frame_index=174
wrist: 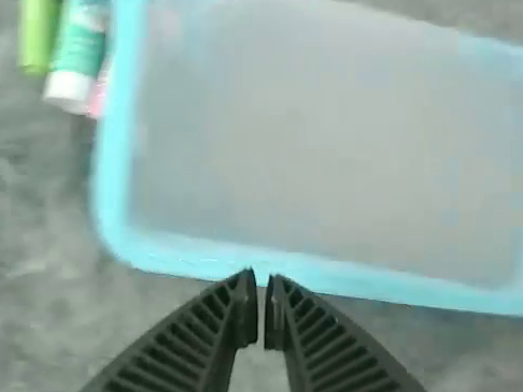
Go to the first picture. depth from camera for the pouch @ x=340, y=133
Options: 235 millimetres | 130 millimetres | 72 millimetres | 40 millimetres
235 millimetres
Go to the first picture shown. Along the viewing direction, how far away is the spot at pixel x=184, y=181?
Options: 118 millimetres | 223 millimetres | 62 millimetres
223 millimetres
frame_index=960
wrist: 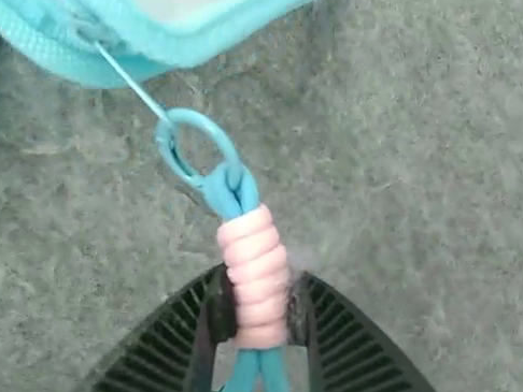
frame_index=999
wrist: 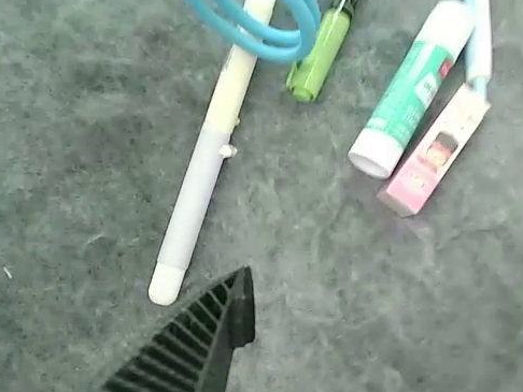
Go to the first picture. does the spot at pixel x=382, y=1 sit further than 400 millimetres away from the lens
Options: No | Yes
No
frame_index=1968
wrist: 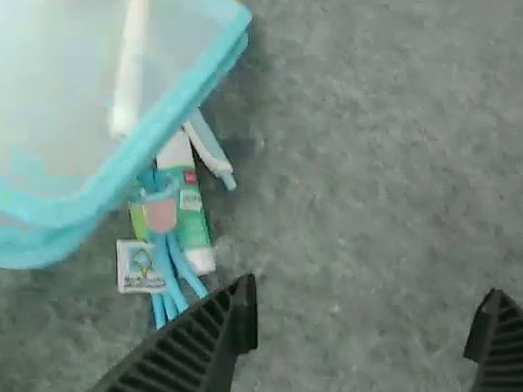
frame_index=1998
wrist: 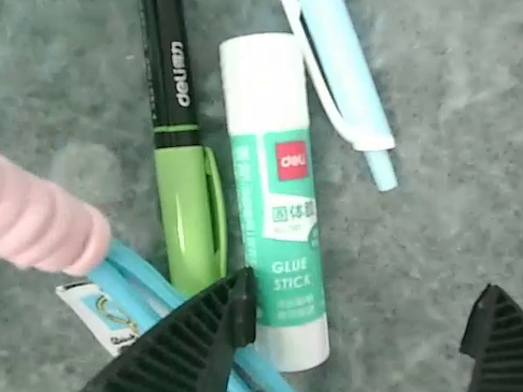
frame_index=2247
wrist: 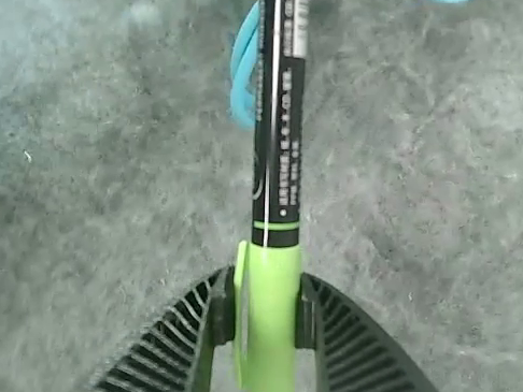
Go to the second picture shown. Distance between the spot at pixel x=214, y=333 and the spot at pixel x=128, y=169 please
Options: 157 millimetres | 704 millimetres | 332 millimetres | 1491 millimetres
157 millimetres
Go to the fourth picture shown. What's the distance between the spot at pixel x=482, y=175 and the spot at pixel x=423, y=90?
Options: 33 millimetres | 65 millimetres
65 millimetres
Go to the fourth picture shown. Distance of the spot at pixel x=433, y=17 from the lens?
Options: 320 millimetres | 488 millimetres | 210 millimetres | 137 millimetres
320 millimetres
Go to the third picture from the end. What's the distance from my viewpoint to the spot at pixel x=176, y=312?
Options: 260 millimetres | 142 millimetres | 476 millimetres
260 millimetres
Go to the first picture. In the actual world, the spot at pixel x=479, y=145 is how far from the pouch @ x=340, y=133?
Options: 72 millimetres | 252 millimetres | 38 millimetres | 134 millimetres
72 millimetres
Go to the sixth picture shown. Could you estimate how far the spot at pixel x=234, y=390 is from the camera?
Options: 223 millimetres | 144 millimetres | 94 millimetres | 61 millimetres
223 millimetres
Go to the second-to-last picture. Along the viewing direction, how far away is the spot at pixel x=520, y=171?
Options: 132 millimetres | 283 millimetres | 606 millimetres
132 millimetres
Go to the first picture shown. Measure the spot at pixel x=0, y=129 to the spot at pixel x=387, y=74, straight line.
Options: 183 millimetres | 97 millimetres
183 millimetres
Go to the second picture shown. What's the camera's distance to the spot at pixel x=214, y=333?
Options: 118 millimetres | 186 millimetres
118 millimetres
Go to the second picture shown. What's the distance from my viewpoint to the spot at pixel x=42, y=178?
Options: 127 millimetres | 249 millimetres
249 millimetres
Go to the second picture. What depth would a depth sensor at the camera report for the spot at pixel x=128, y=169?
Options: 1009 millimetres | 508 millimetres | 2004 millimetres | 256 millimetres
256 millimetres
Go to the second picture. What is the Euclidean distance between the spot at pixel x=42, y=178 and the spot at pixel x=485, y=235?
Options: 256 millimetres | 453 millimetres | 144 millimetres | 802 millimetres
256 millimetres
